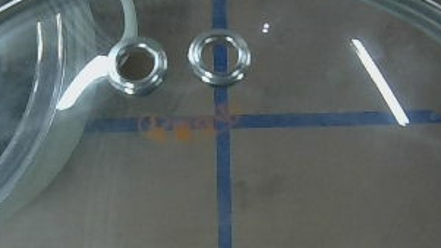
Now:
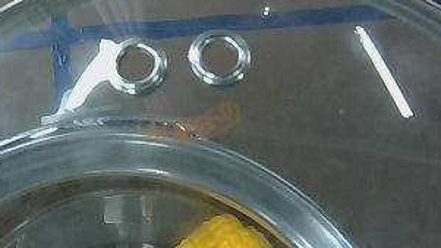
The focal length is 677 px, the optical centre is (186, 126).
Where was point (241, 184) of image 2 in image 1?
out of view
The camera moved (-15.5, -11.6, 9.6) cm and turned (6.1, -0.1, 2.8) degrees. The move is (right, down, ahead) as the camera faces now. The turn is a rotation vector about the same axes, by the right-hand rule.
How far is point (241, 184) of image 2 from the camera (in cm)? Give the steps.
Same point in image 1: out of view, so can't triangulate
Estimated depth ≈ 27.0 cm
